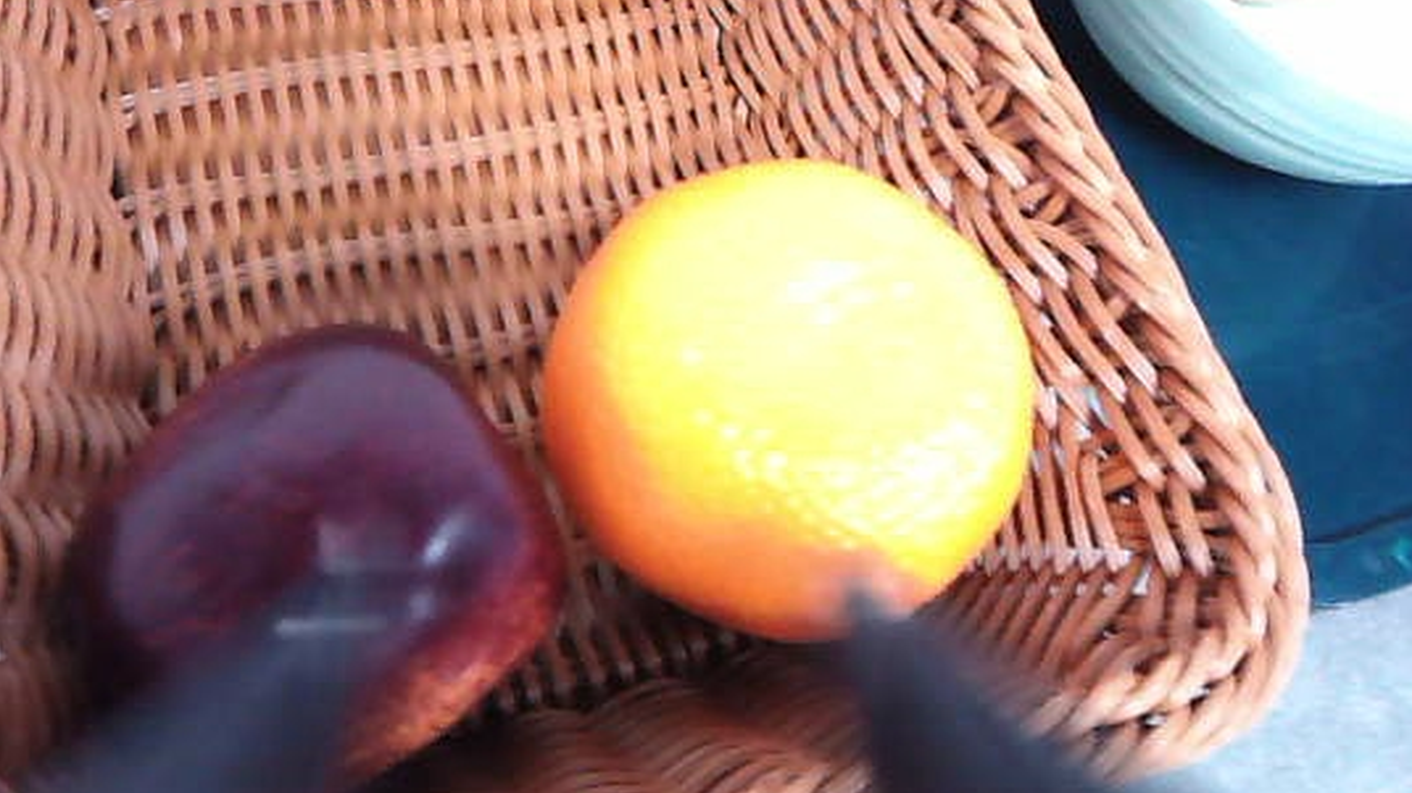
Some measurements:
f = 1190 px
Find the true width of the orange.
7.2 centimeters
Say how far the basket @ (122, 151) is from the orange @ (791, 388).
14.0 centimeters
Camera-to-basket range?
23.0 centimeters
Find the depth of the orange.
16.9 centimeters
